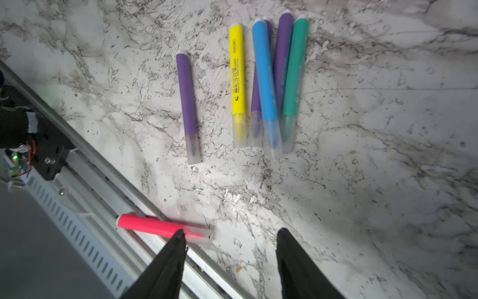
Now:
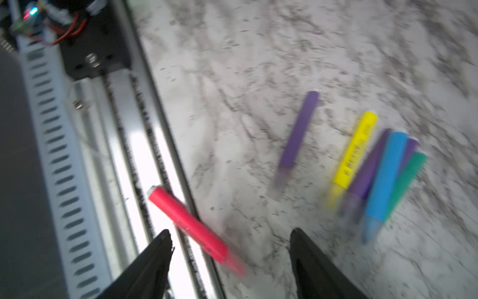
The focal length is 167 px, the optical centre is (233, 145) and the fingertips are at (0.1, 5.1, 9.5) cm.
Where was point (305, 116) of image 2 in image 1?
[182, 80]
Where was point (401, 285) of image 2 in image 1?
[348, 155]
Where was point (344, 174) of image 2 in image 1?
[235, 100]
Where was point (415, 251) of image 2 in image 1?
[348, 114]
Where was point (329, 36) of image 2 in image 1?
out of view
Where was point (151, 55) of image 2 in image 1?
[78, 127]
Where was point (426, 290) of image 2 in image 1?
[378, 142]
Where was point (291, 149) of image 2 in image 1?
[185, 115]
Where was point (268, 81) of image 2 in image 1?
[150, 77]
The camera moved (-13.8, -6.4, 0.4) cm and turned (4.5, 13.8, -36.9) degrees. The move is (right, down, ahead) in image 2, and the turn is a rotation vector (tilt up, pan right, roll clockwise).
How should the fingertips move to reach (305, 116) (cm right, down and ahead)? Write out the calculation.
In image 1: (182, 80)
Lens distortion: small
Corrected for the turn = (182, 80) rotated by (-4.5, -13.8, 36.9) degrees = (189, 59)
Shift in x = 189 − 305 = -116 px
Pixels from centre = 189 − 233 = -44 px
Depth = (focal length × move right − pixels from centre × move ahead) / shift = (167 × (-13.8) − (-44) × 0.4) / (-116) = (-2304.6 − (-17.6)) / (-116) = -2287 / (-116) = 19.7 cm
Right of the camera ≈ 8.5 cm
Down from the camera ≈ -3.1 cm
From the fingertips = (right, down, depth) − fingertips = (8.5, -3.1, 19.7) − (0.1, 5.1, 9.5) = (8.4, -8.2, 10.2) cm
Would closing now pinch that exact spot? no
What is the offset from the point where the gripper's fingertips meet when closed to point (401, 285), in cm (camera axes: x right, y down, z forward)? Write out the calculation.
In image 1: (348, 155)
Lens distortion: small
Corrected for the turn = (348, 155) rotated by (-4.5, -13.8, 36.9) degrees = (271, 215)
Shift in x = 271 − 401 = -130 px
Pixels from centre = 271 − 233 = 38 px
Depth = (focal length × move right − pixels from centre × move ahead) / shift = (167 × (-13.8) − 38 × 0.4) / (-130) = (-2304.6 − 15.2) / (-130) = -2319.8 / (-130) = 17.8 cm
Right of the camera ≈ 17.9 cm
Down from the camera ≈ 13.9 cm
From the fingertips = (right, down, depth) − fingertips = (17.9, 13.9, 17.8) − (0.1, 5.1, 9.5) = (17.8, 8.8, 8.3) cm
Would closing now pinch that exact spot? no
